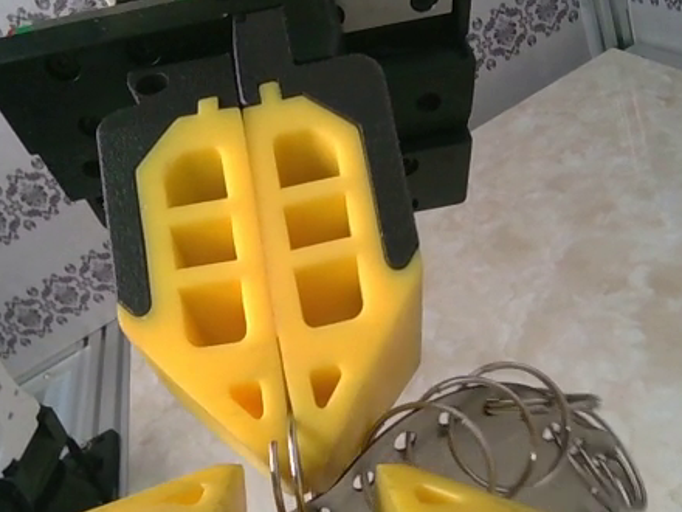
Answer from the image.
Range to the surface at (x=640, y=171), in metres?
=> 0.587
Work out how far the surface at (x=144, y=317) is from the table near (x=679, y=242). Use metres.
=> 0.509
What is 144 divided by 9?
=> 144 divided by 9 is 16.
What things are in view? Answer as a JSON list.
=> ["yellow and black gripper", "yellow fingertips at the bottom edge", "metal rings", "grey plate with metal rings", "beige marbled surface", "patterned wall"]
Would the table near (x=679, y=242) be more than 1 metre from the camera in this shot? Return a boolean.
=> False
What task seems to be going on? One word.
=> Grasping
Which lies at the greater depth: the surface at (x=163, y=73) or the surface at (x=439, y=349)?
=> surface at (x=439, y=349)
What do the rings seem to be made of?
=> The rings seem to be made of metal.
